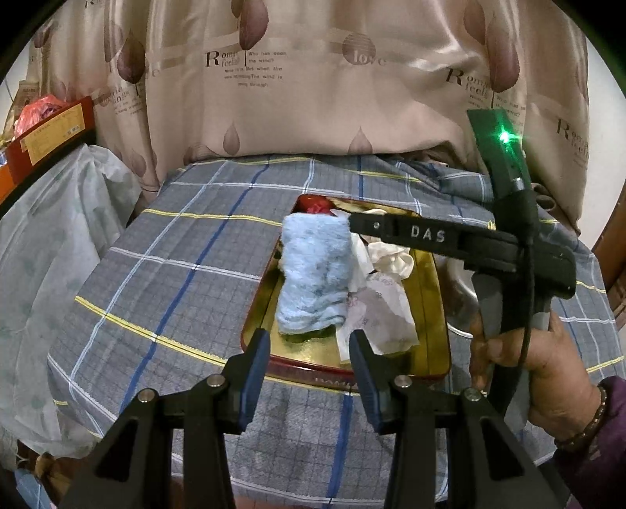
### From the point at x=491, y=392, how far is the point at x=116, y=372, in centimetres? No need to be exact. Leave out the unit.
35

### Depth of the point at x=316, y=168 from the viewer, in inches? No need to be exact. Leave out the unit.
19

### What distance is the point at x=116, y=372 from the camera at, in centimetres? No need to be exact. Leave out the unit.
19

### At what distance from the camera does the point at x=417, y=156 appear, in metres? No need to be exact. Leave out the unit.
0.45

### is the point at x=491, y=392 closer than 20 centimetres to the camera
Yep.

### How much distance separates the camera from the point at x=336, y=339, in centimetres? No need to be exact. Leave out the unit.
23

